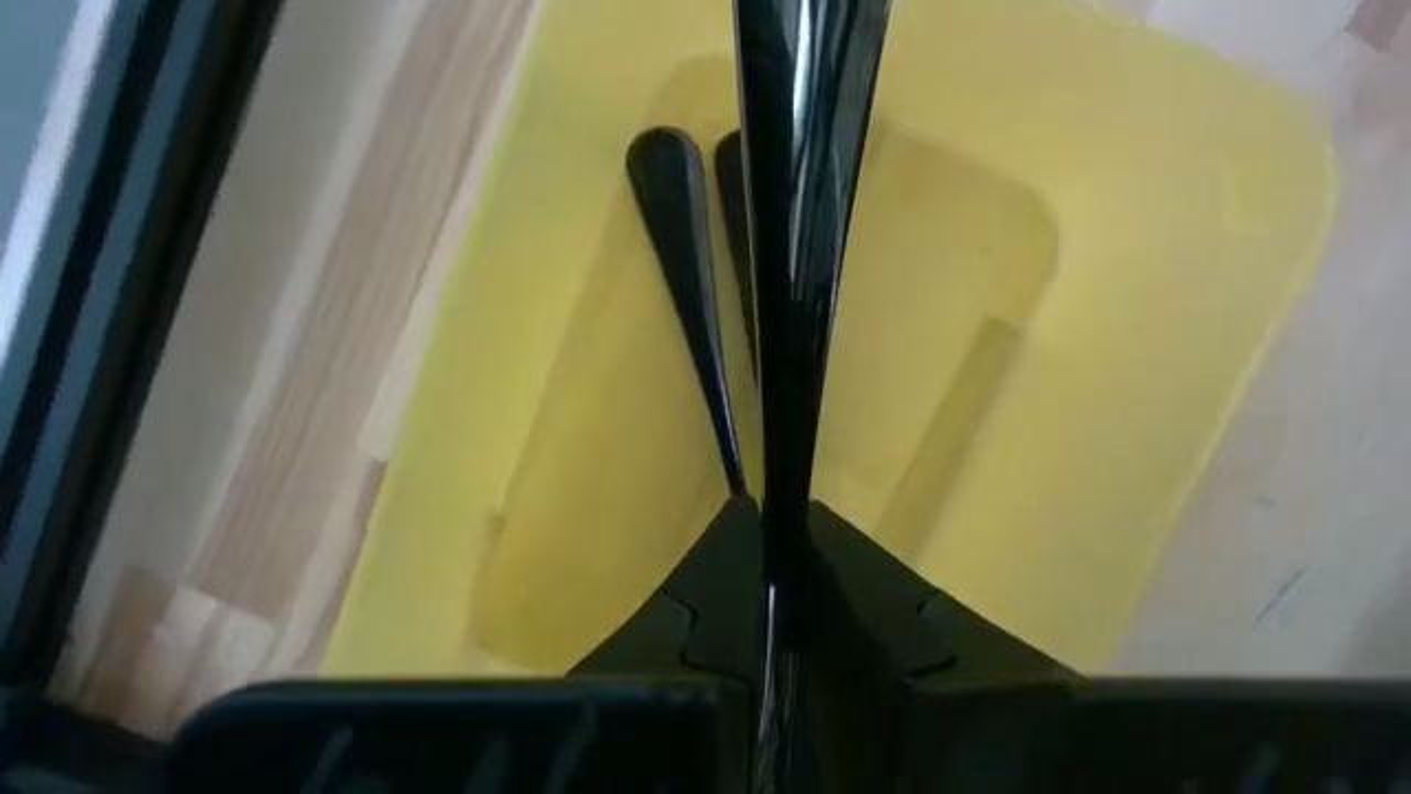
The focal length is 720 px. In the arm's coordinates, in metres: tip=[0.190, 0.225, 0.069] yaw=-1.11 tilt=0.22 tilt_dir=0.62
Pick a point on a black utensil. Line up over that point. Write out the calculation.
Black utensil: at (794, 199)
Going straight down, the gripper lands at: (763, 442)
Offset right in the picture ~ 0.001 m
Offset up in the picture ~ 0.047 m
Picture right, in the arm's axes = (cos(yaw), sin(yaw)) = (cos(-1.11), sin(-1.11)) = (0.445, -0.896)
Picture up, in the arm's axes = (-sin(yaw), cos(yaw)) = (0.896, 0.445)
Move = offset right * picture right + offset up * picture up = 0.001 * (0.445, -0.896) + 0.047 * (0.896, 0.445) = (0.043, 0.020) m
New position = tip + move = (0.190, 0.225) + (0.043, 0.020) = (0.233, 0.245) m
Length of the move = sqrt(0.043**2 + 0.020**2) = 0.047 m
Already lined up (within 0.02 m)? 0.047 >= 0.02, so no
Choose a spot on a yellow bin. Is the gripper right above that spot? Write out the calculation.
Yellow bin: at (1147, 287)
Going straight down, the gripper lands at: (763, 442)
Offset right in the picture ~ 0.097 m
Offset up in the picture ~ 0.039 m
Picture right, in the arm's axes = (cos(yaw), sin(yaw)) = (cos(-1.11), sin(-1.11)) = (0.445, -0.896)
Picture up, in the arm's axes = (-sin(yaw), cos(yaw)) = (0.896, 0.445)
Move = offset right * picture right + offset up * picture up = 0.097 * (0.445, -0.896) + 0.039 * (0.896, 0.445) = (0.078, -0.070) m
New position = tip + move = (0.190, 0.225) + (0.078, -0.070) = (0.268, 0.155) m
Length of the move = sqrt(0.078**2 + (-0.070)**2) = 0.105 m
Lined up (within 0.02 m)? 0.105 >= 0.02, so no
